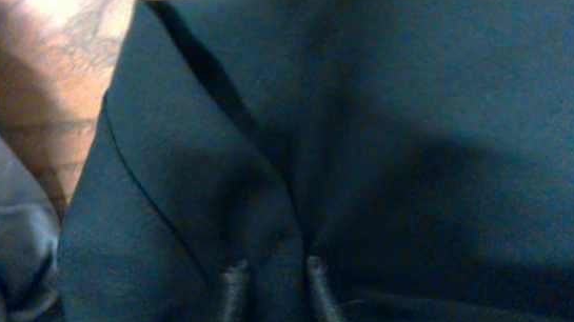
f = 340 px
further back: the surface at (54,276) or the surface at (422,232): The surface at (54,276)
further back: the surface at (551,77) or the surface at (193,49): The surface at (193,49)
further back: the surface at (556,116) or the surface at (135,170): The surface at (135,170)
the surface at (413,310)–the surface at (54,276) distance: 116mm
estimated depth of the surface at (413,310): 89mm
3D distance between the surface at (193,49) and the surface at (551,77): 104mm
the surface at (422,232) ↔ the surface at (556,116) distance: 44mm
